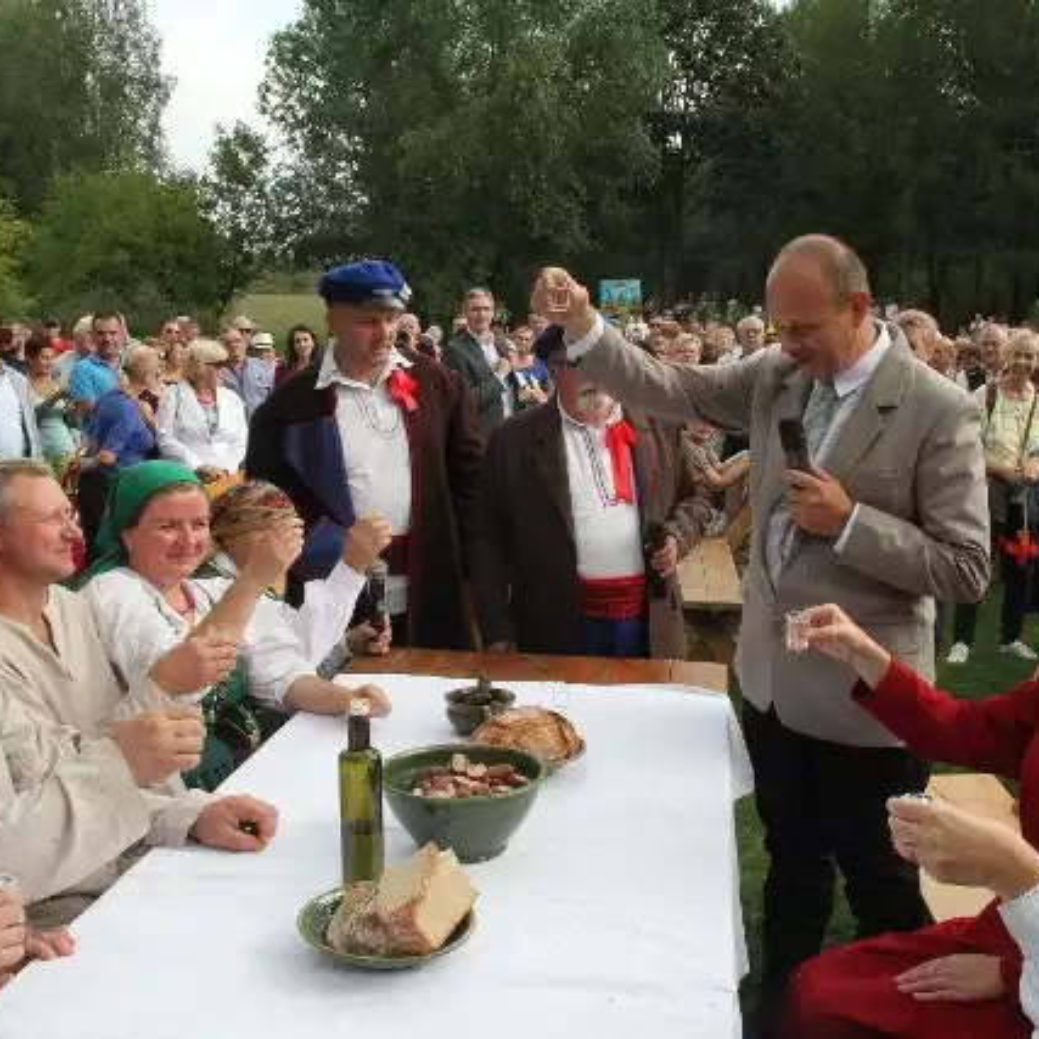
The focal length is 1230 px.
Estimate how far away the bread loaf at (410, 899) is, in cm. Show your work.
Endpoints: (332, 948), (467, 874)
Real size ≈ 21.8 cm
Size in pixels = sqrt((467 - 332)^2 + (948 - 874)^2) = 154 px
Distance from the camera = focal length * real size / size in pixels = 1230 * 21.8 / 154 = 174.1 cm
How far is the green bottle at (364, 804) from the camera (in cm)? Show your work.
Endpoints: (359, 698), (362, 882)
Real size ≈ 29.5 cm
Size in pixels = sqrt((362 - 359)^2 + (882 - 698)^2) = 184 px
Distance from the camera = focal length * real size / size in pixels = 1230 * 29.5 / 184 = 197.2 cm
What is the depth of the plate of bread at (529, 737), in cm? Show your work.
Endpoints: (489, 717), (583, 752)
Real size ≈ 20.3 cm
Size in pixels = sqrt((583 - 489)^2 + (752 - 717)^2) = 100 px
Distance from the camera = focal length * real size / size in pixels = 1230 * 20.3 / 100 = 249.7 cm
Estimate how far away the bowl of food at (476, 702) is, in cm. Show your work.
Endpoints: (455, 731), (511, 691)
Real size ≈ 15.2 cm
Size in pixels = sqrt((511 - 455)^2 + (731 - 691)^2) = 69 px
Distance from the camera = focal length * real size / size in pixels = 1230 * 15.2 / 69 = 271.0 cm
